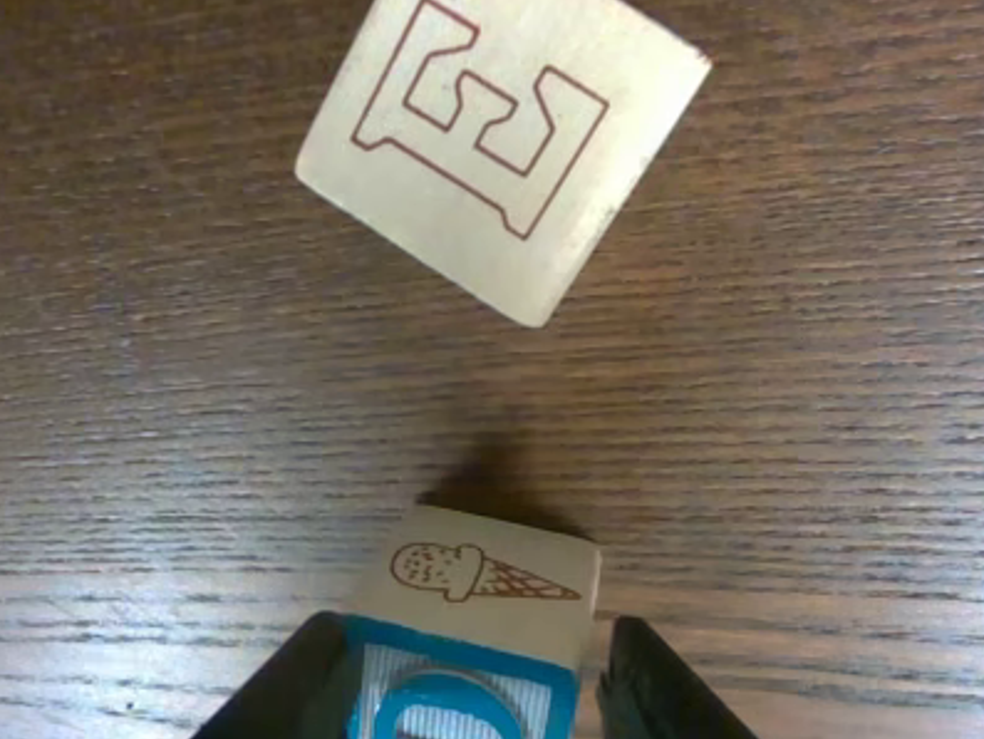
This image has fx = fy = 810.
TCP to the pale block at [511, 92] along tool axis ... 0.8 centimetres
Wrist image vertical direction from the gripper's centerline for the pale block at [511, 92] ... up
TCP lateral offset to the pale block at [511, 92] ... right by 0.4 centimetres
